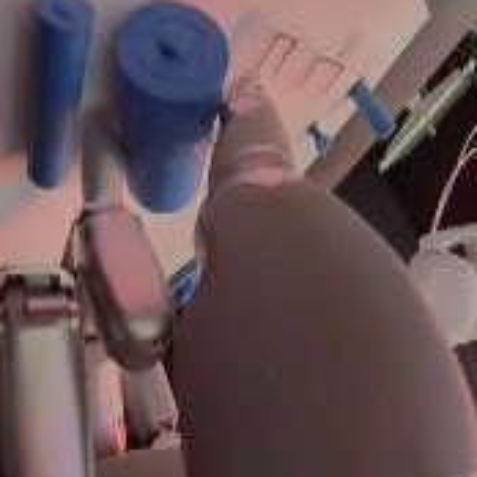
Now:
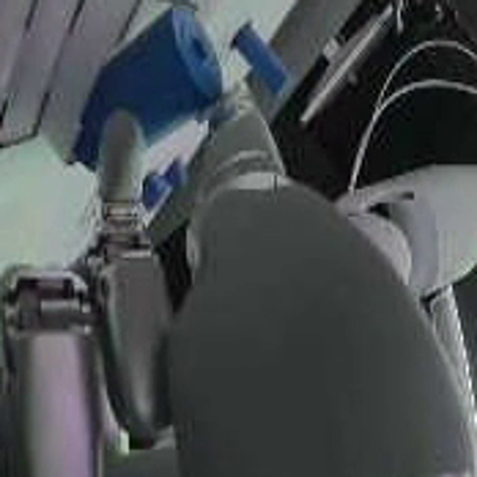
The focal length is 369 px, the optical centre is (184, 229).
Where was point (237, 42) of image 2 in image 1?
[353, 92]
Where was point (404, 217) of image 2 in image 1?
out of view
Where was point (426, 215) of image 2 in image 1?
out of view
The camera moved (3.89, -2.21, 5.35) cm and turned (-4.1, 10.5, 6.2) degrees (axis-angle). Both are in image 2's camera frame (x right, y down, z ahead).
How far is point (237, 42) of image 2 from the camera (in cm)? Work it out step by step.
Match in image 1: (353, 92)
Lens distortion: too large to triangulate
Depth ≈ 22.4 cm
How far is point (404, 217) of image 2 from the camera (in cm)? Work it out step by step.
Match in image 1: out of view, so can't triangulate
Depth ≈ 33.4 cm
